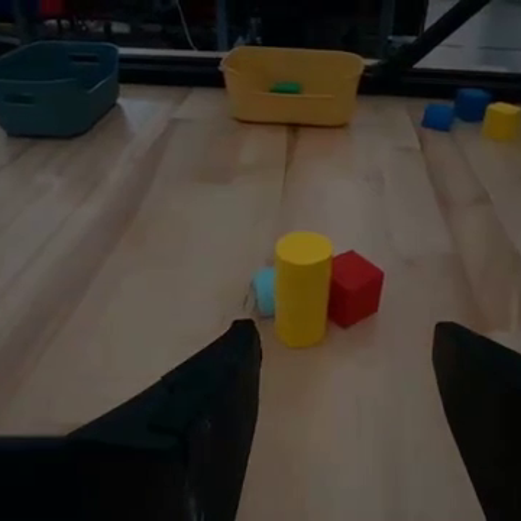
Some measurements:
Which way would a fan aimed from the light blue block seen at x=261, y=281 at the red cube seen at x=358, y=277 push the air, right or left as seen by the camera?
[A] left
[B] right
[B]
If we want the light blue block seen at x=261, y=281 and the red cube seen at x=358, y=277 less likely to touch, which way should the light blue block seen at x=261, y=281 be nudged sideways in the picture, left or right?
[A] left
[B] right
[A]
